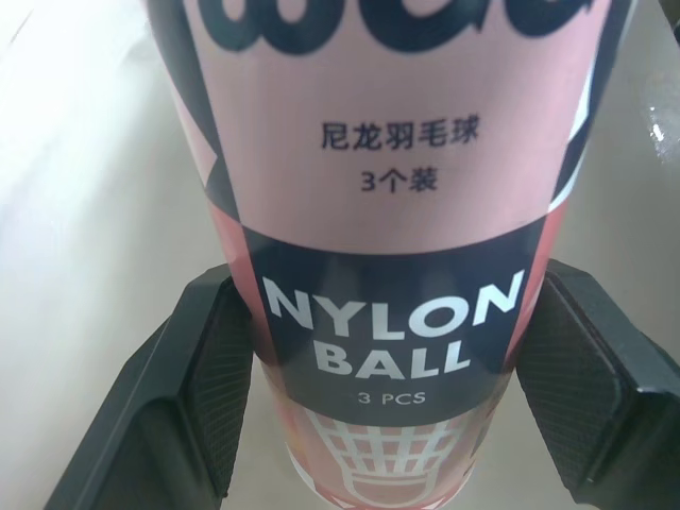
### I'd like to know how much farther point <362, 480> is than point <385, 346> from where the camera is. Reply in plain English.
Something like 1.0 inches.

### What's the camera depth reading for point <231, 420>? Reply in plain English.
About 2.8 inches.

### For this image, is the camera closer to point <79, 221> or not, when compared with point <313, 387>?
no

